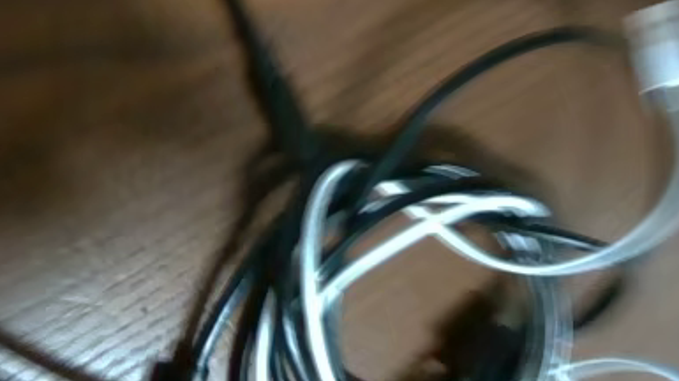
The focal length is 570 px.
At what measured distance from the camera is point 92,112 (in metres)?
0.128

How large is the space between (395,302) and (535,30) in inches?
4.08

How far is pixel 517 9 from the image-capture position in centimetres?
19.2

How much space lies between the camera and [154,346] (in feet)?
0.461

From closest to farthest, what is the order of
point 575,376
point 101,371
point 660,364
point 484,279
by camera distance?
point 101,371 → point 484,279 → point 575,376 → point 660,364

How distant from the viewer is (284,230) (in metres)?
0.152

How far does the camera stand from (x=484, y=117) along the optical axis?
0.190 meters

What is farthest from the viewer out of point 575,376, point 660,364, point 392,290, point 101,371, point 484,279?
point 660,364

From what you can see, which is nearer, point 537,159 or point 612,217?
point 537,159

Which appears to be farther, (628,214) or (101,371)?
(628,214)

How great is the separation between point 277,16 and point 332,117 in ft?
0.099

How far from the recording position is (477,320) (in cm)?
19.8

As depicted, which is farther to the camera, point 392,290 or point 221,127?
point 392,290

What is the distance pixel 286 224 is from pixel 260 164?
0.017 meters

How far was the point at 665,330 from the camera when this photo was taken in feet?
0.863

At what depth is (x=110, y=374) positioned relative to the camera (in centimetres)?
13.5

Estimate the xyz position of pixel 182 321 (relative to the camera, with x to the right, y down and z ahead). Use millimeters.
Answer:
(-40, 33, 144)

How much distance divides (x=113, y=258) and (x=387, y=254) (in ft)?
0.248

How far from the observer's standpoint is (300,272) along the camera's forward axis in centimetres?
14.8

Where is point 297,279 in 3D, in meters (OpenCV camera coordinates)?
(-0.011, 0.023, 0.149)

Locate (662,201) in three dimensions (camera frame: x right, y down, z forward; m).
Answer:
(0.140, 0.005, 0.250)

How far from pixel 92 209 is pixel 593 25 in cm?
18.3

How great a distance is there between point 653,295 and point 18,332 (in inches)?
9.77
